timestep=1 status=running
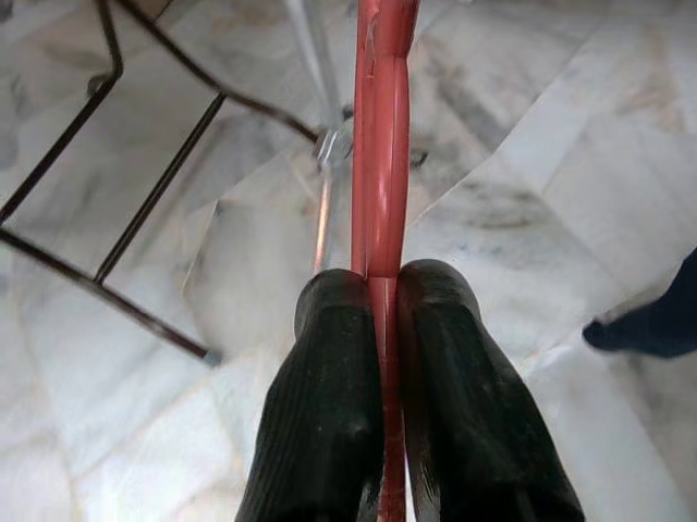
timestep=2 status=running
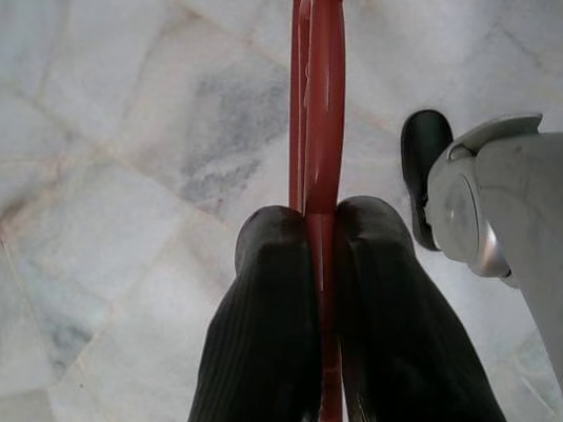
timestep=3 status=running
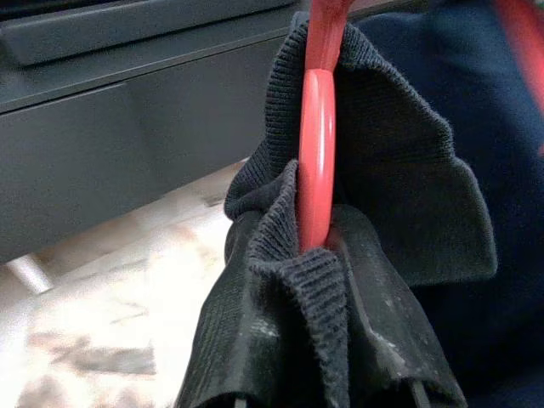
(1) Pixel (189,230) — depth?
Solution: 108.0 cm
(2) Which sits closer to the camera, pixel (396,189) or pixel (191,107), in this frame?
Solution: pixel (396,189)
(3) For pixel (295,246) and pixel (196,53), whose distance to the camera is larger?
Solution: pixel (196,53)
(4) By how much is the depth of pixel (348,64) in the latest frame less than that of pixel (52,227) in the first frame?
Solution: 81.2 cm
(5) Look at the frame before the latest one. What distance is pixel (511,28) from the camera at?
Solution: 54.1 cm
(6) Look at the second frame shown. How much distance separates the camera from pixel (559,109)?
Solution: 55.1 cm
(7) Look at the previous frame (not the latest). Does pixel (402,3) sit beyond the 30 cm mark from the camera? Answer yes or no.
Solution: yes
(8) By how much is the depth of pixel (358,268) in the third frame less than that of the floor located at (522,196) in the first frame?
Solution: 74.0 cm
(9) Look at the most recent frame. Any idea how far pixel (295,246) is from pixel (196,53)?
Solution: 78.8 cm
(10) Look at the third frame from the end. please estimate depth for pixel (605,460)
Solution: 61.3 cm
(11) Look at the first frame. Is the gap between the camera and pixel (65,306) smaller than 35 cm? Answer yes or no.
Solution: no
